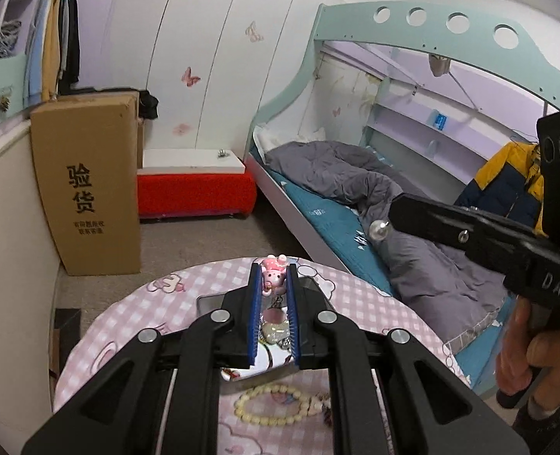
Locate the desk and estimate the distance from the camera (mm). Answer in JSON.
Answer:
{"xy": [125, 321], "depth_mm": 229}

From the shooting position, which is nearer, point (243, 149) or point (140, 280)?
point (140, 280)

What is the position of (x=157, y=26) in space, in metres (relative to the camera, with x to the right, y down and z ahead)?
(-0.708, -1.153, 0.862)

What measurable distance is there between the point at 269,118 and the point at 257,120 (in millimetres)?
96

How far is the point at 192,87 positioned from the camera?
4.061ft

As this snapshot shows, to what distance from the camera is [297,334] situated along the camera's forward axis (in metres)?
0.078

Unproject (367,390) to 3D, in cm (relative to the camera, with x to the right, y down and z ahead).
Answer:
(2.3, 4.3, 4.9)

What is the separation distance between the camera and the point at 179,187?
4.134 feet

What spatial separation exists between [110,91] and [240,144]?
3.299ft

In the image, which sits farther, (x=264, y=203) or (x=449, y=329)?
(x=264, y=203)

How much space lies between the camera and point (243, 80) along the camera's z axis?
4.443 feet

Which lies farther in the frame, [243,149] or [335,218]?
[243,149]

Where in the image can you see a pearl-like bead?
(378, 230)

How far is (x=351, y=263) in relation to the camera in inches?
35.84

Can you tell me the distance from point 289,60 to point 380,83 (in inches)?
39.12

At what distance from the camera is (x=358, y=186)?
1.205 meters

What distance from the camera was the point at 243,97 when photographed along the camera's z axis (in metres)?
1.436

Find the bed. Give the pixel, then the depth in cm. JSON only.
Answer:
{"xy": [349, 205], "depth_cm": 130.6}

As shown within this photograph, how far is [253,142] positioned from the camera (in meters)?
1.590

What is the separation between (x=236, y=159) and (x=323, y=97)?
887 millimetres

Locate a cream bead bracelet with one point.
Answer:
(272,405)

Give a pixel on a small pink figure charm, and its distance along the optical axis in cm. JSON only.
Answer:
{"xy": [274, 273], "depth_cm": 12.8}

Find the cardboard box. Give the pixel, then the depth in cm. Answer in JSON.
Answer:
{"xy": [86, 190], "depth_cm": 69.7}
